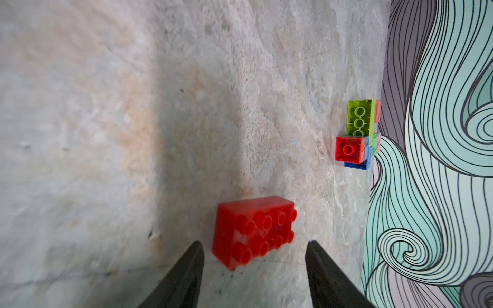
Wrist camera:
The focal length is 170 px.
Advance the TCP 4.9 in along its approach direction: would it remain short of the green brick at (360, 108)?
Yes
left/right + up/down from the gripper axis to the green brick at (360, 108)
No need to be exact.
You'd move 16 cm right and 3 cm up.
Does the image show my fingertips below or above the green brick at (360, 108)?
In the image, the fingertips are below the green brick at (360, 108).
